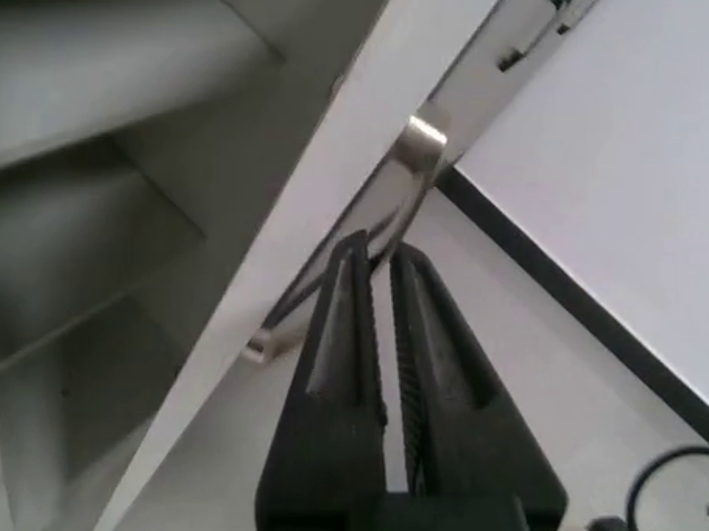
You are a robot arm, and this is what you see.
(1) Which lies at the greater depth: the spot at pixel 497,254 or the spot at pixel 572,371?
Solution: The spot at pixel 497,254.
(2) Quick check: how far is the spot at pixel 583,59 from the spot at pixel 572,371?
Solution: 26.1 inches.
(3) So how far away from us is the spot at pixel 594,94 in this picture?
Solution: 43.8 inches.
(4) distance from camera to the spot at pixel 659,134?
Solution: 38.9 inches.
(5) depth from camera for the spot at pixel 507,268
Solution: 48.2 inches.
